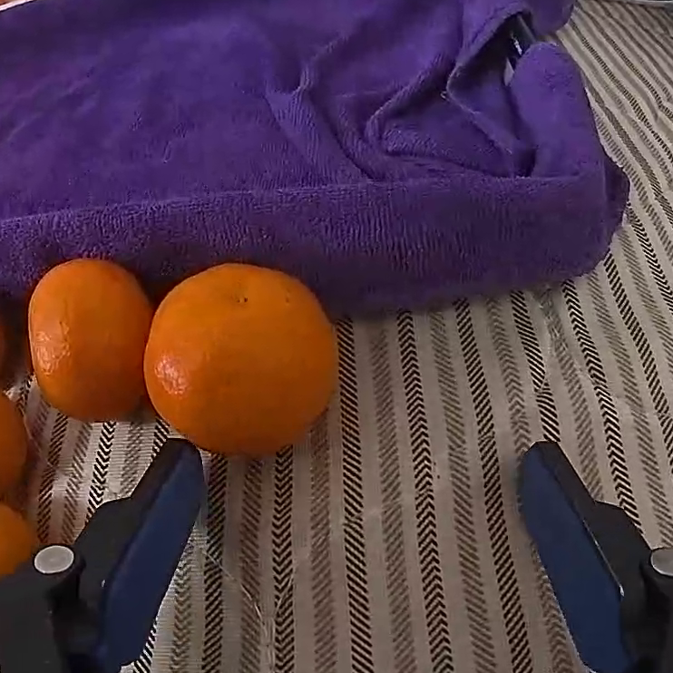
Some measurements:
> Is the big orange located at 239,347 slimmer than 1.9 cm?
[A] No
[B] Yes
A
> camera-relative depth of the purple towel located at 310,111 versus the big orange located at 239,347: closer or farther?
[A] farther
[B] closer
A
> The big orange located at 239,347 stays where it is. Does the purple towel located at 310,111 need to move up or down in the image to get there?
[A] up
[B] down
B
